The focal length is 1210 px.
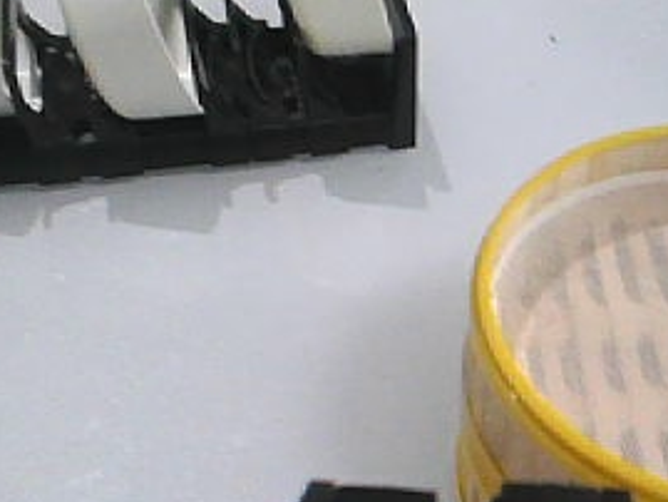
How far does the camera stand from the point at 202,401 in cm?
59.3

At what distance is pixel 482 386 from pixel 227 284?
23.0cm

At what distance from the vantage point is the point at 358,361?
0.607 m

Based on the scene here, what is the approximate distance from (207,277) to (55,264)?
80 mm

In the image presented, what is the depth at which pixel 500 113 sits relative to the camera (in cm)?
75.2

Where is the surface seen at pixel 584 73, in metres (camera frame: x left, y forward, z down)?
(-0.162, 0.780, -0.115)

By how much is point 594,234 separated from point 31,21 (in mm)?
400

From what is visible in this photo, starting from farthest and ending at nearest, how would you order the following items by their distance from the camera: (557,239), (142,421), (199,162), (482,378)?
(199,162) > (142,421) > (557,239) > (482,378)

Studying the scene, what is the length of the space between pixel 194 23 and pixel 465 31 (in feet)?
0.605

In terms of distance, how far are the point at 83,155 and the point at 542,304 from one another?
0.316 m

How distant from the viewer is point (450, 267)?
65.3cm

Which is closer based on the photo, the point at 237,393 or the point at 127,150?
the point at 237,393

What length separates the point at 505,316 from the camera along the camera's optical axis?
0.474 m

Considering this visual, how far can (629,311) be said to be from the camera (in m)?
0.496

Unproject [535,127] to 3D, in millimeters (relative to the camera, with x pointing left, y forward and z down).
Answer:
(-123, 741, -76)

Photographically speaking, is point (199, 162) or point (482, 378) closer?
point (482, 378)

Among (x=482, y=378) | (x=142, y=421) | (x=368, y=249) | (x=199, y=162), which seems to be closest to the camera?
(x=482, y=378)

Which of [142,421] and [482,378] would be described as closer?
[482,378]

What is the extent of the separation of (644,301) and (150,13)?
1.012 feet

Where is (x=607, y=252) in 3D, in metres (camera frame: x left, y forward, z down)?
(-0.119, 0.524, 0.000)

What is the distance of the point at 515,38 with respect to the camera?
811mm

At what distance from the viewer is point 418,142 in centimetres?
73.2

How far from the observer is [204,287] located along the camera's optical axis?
65.0cm
